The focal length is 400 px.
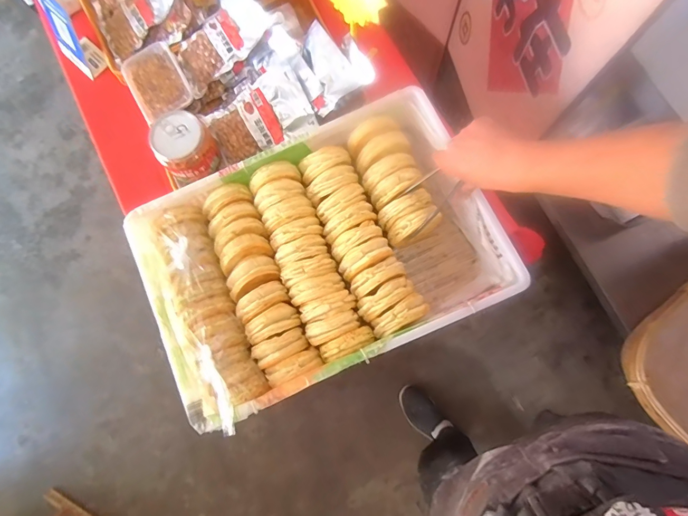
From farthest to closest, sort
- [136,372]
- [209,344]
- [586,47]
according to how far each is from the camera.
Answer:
[136,372] > [586,47] > [209,344]

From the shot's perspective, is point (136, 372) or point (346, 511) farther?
point (136, 372)

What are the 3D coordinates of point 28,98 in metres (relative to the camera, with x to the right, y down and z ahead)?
(-1.456, -0.734, 1.768)

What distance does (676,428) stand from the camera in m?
1.01

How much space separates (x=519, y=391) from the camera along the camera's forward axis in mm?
1464

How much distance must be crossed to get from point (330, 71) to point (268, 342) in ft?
1.75

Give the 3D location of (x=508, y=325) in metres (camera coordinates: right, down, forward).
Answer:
(0.587, 0.243, 1.494)

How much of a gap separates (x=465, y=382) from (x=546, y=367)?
284mm

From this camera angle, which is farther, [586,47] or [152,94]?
[152,94]

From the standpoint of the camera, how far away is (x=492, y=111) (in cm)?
113.0

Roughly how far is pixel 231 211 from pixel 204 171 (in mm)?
115

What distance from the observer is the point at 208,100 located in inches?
34.72

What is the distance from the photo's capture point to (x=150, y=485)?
1.46m

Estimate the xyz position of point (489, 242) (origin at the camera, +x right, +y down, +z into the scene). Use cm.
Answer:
(25.1, -2.6, 72.1)

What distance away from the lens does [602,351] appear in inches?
58.97

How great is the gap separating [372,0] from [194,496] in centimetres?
163.6

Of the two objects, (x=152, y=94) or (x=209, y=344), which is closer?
(x=209, y=344)

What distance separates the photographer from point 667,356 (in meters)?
1.21

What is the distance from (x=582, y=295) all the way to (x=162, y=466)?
163.2 centimetres

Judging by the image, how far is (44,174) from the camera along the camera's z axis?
5.660 feet

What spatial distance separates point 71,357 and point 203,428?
127.8 cm

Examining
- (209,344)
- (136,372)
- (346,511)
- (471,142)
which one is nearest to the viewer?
(471,142)

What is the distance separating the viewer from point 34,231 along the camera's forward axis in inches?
65.02
